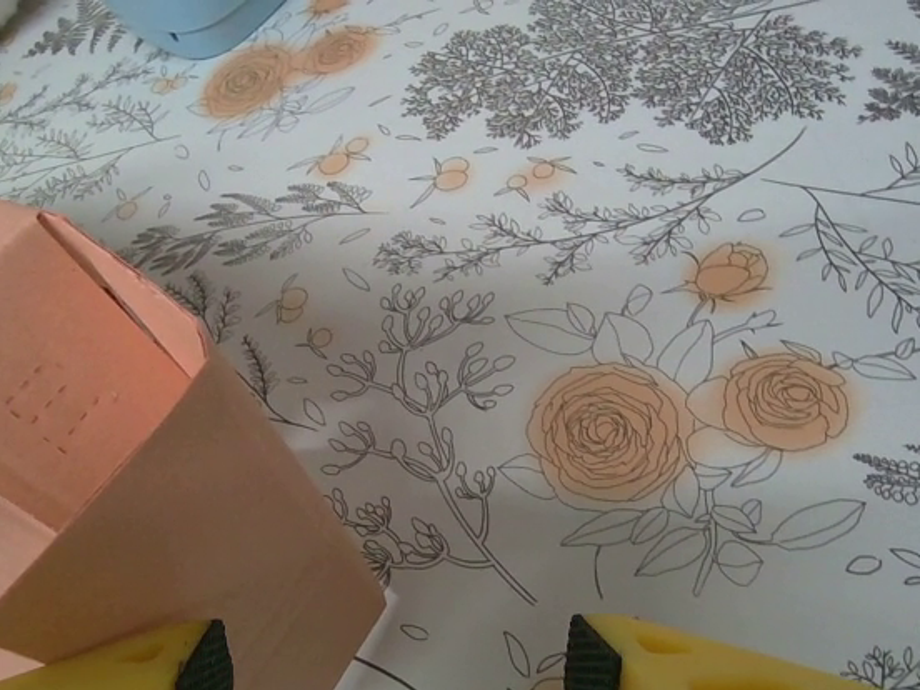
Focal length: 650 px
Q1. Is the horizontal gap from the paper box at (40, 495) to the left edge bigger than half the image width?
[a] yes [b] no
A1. b

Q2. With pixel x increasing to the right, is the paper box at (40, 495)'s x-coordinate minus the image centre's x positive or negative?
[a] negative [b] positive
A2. a

